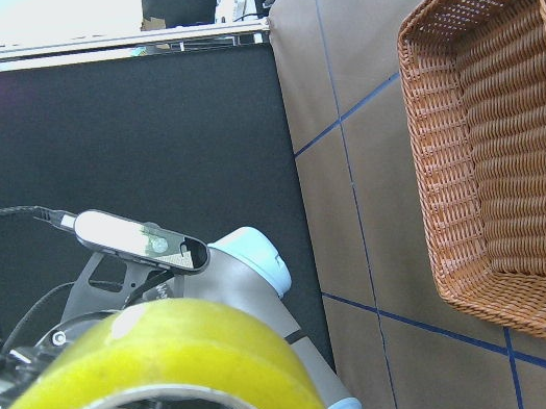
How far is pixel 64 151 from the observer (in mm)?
1305

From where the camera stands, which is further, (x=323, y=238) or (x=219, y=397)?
(x=323, y=238)

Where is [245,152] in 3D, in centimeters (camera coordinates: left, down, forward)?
(7.9, -14.9, 138.7)

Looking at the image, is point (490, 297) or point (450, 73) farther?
point (450, 73)

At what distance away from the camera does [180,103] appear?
1365 millimetres

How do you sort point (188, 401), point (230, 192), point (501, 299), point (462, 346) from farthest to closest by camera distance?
point (230, 192), point (462, 346), point (501, 299), point (188, 401)

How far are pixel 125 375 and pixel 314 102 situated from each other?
1.06 meters

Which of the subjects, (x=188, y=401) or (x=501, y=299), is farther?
(x=501, y=299)

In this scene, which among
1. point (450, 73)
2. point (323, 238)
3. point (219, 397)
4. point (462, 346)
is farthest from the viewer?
point (323, 238)

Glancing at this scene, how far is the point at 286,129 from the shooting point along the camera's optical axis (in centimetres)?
141.1

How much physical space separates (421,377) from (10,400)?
2.540 ft

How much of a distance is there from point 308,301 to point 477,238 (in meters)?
0.85

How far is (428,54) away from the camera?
1.903 ft

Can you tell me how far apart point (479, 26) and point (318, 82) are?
0.58 metres

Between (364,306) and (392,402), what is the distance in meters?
0.20

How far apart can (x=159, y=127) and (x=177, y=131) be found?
0.163 ft

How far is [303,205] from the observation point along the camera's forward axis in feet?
4.60

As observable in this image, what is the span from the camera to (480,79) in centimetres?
54.0

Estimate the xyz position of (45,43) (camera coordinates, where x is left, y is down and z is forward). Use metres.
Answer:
(0.601, -0.426, 1.278)

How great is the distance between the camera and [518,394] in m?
0.58

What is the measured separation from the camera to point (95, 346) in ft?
0.44

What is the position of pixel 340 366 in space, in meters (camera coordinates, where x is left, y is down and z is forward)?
(-0.185, 0.447, 1.314)

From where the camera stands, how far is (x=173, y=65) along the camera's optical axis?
1.37 metres
